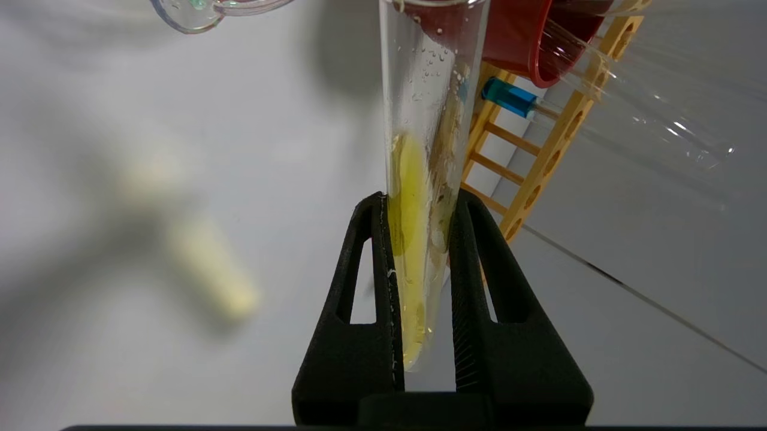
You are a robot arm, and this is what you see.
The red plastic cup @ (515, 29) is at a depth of 14.5 centimeters.
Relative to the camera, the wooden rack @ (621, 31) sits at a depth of 23.6 centimeters.
